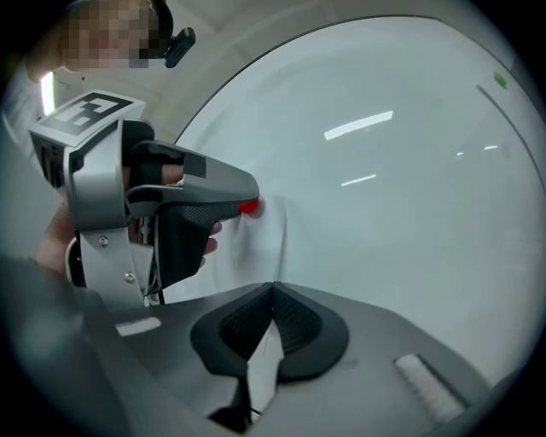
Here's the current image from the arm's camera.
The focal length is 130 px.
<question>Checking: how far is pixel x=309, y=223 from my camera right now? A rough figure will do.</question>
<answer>118mm.</answer>
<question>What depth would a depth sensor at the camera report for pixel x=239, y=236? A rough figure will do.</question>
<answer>164mm.</answer>
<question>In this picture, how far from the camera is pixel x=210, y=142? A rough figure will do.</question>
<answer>242mm.</answer>
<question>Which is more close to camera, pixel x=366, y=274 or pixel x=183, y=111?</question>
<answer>Pixel x=366, y=274.</answer>
